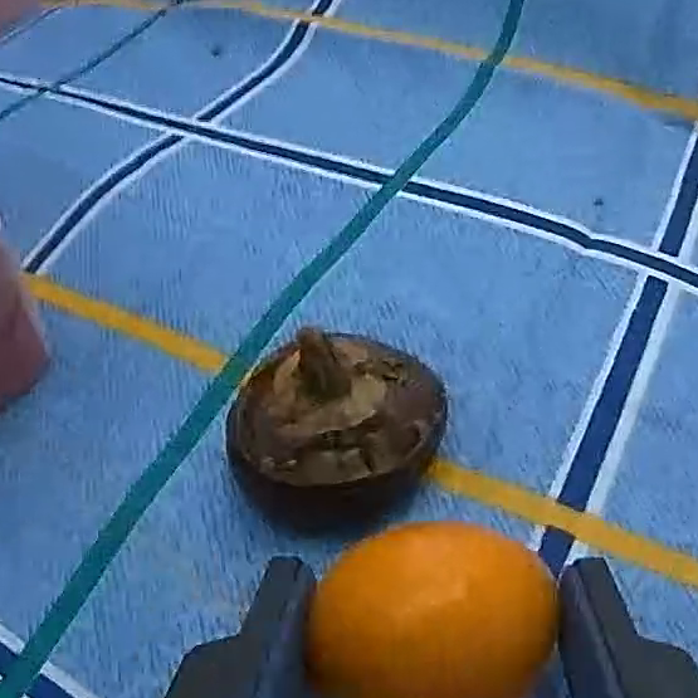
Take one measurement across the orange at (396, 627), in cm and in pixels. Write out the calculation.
Physical size ~ 3.5 cm
Edge pixels: (311, 606), (543, 664)
Apparent size = sqrt((543 - 311)**2 + (664 - 606)**2) = 239 px
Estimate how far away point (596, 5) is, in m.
0.250
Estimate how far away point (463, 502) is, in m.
0.145
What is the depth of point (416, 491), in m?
0.147
